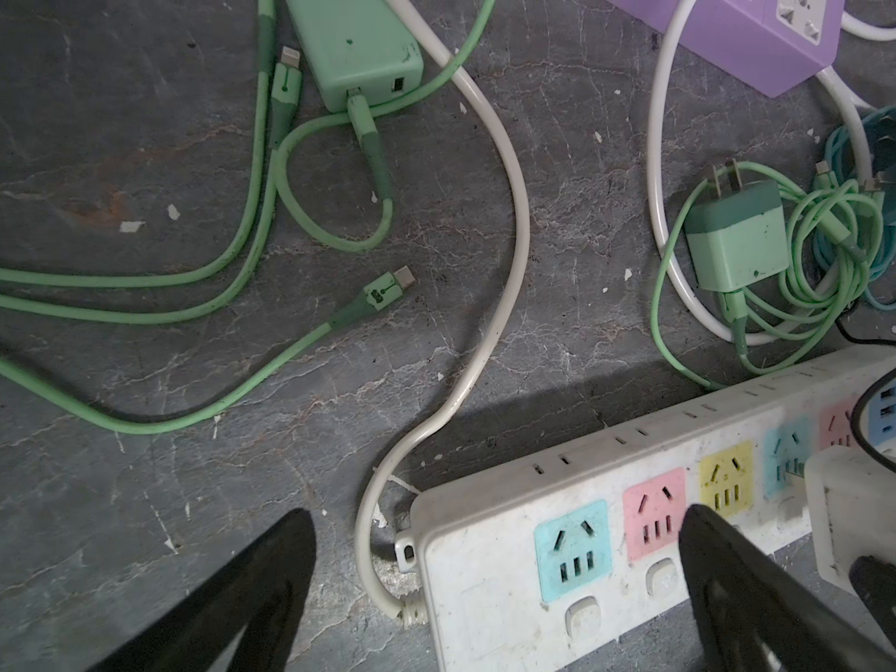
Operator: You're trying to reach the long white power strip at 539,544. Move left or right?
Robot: Right, that's it.
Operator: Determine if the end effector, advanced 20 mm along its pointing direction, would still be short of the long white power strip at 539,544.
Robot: yep
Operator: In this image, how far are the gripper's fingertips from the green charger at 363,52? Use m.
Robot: It measures 0.157 m.
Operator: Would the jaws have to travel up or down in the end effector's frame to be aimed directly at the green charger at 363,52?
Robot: In the tool frame, the vertical direction toward the green charger at 363,52 is up.
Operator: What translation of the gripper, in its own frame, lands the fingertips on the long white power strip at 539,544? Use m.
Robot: You'd move 0.017 m to the right, 0.056 m down and 0.035 m forward.
